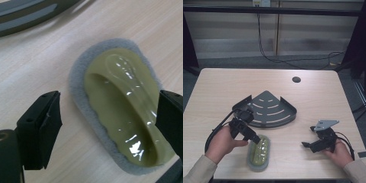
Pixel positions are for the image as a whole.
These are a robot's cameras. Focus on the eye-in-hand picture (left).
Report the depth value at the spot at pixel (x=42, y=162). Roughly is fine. Approximately 7 centimetres.
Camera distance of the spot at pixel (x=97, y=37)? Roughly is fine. Looks like 17 centimetres.
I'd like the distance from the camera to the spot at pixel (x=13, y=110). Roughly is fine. 15 centimetres, roughly.
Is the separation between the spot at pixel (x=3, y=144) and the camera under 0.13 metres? yes
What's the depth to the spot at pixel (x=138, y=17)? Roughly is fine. The spot at pixel (x=138, y=17) sits about 18 centimetres away.
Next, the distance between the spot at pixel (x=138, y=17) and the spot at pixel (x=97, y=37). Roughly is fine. ~5 centimetres
